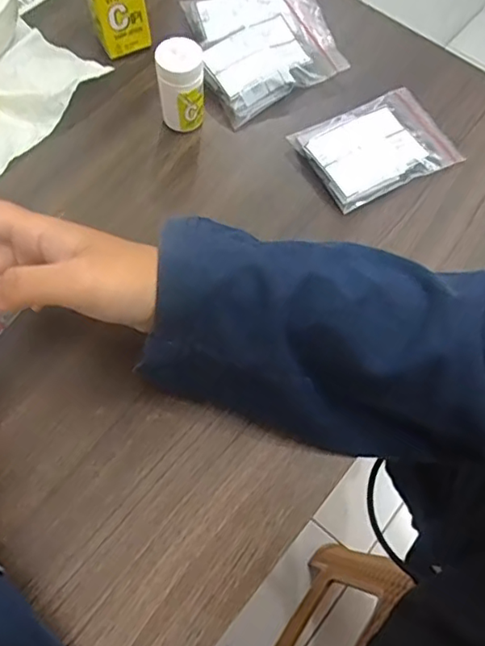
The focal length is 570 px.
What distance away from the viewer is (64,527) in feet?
0.93

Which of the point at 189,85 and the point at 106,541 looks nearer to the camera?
the point at 106,541

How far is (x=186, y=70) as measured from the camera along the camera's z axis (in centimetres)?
34.2

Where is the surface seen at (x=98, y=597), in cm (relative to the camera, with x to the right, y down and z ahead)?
(-6.9, 13.0, 26.9)

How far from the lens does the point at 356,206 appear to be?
36.1cm

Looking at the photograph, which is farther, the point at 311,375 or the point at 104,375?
the point at 104,375

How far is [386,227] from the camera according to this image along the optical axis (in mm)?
362

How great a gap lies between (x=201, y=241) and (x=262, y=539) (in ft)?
0.50

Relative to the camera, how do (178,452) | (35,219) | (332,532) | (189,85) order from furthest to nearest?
(332,532)
(189,85)
(178,452)
(35,219)

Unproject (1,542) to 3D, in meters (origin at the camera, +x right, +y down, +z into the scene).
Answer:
(-0.119, 0.108, 0.279)

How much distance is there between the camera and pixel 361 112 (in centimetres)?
39.5

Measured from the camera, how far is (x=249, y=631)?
3.001ft

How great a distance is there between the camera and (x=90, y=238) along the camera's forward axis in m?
0.26

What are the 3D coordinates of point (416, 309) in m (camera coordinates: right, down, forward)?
(0.083, -0.007, 0.272)

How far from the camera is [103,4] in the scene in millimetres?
379

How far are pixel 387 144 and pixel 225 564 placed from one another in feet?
0.91

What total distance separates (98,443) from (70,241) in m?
0.11

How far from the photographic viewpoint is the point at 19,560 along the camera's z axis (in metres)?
0.28

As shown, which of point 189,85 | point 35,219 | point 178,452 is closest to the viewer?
point 35,219

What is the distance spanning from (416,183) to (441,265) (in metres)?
0.06

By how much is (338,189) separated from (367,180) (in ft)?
0.06

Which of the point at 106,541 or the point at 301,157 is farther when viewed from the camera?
the point at 301,157

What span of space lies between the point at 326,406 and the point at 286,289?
6.5 centimetres
